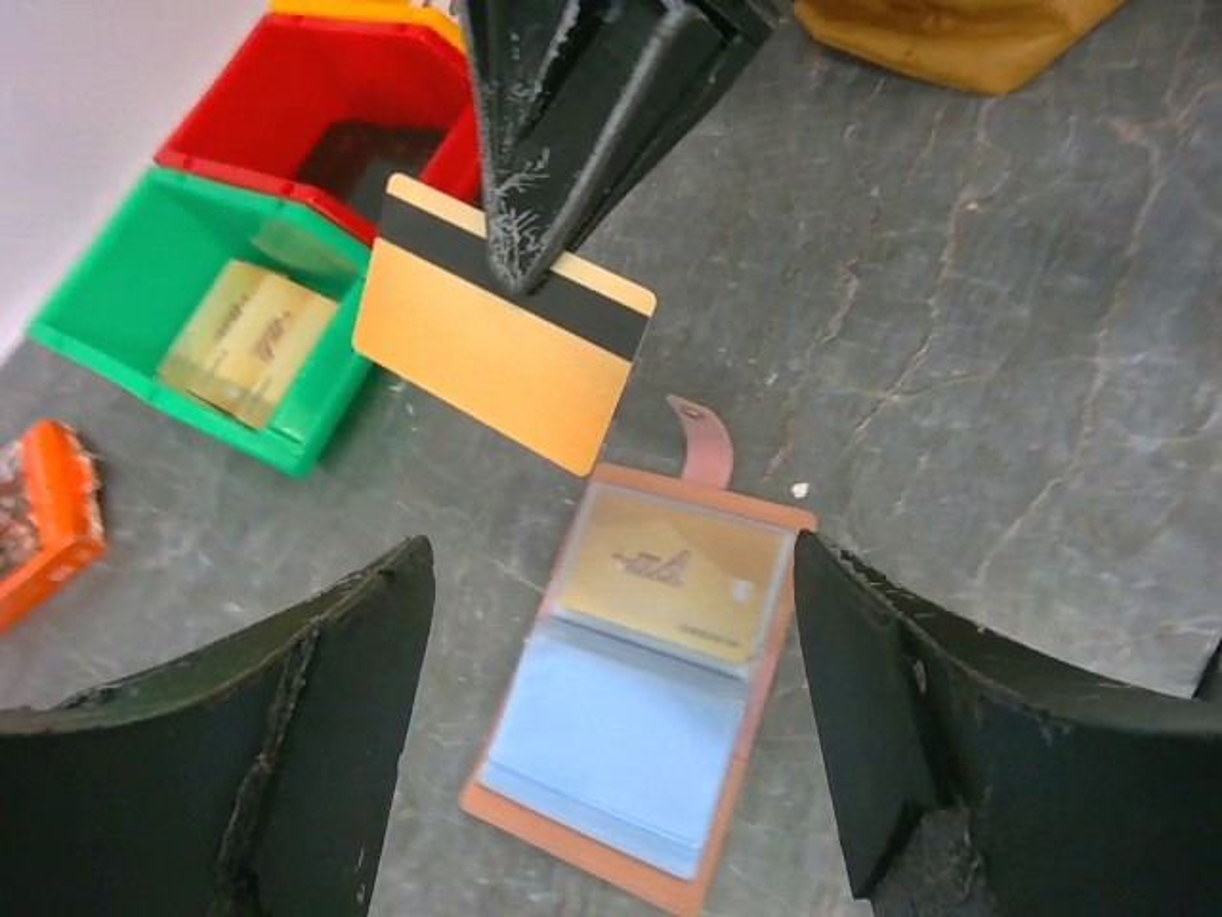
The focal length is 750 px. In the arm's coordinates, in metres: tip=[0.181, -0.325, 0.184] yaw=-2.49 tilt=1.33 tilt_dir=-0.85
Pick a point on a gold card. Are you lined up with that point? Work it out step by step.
Gold card: pixel (680, 574)
Where the gripper would land if lowered vertically: (741, 688)
Error right in the image ~ -0.021 m
Error up in the image ~ 0.046 m
Image right, in the arm's axes = (cos(yaw), sin(yaw)) = (cos(-2.49), sin(-2.49)) = (-0.795, -0.606)
Image up, in the arm's axes = (-sin(yaw), cos(yaw)) = (0.606, -0.795)
Move = error right * image right + error up * image up = -0.021 * (-0.795, -0.606) + 0.046 * (0.606, -0.795) = (0.045, -0.024) m
New position = tip + move = (0.181, -0.325) + (0.045, -0.024) = (0.226, -0.349) m
Length of the move = sqrt(0.045**2 + (-0.024)**2) = 0.051 m
Lined up (within 0.02 m)? 0.051 >= 0.02, so no
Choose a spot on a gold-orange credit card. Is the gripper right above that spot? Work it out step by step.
Gold-orange credit card: pixel (537, 363)
Where the gripper would land if lowered vertically: (741, 688)
Error right in the image ~ -0.026 m
Error up in the image ~ 0.063 m
Image right, in the arm's axes = (cos(yaw), sin(yaw)) = (cos(-2.49), sin(-2.49)) = (-0.795, -0.606)
Image up, in the arm's axes = (-sin(yaw), cos(yaw)) = (0.606, -0.795)
Move = error right * image right + error up * image up = -0.026 * (-0.795, -0.606) + 0.063 * (0.606, -0.795) = (0.059, -0.034) m
New position = tip + move = (0.181, -0.325) + (0.059, -0.034) = (0.240, -0.359) m
Length of the move = sqrt(0.059**2 + (-0.034)**2) = 0.068 m
Lined up (within 0.02 m)? 0.068 >= 0.02, so no
